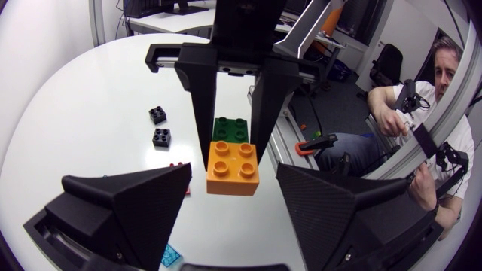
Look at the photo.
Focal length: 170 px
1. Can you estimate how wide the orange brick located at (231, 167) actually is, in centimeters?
About 3.3 cm.
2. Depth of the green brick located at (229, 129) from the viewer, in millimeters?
I'd say 137 mm.
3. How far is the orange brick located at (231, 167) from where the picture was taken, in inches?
I'd estimate 4.4 in.
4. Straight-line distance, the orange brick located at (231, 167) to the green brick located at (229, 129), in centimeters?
Looks like 3.5 cm.
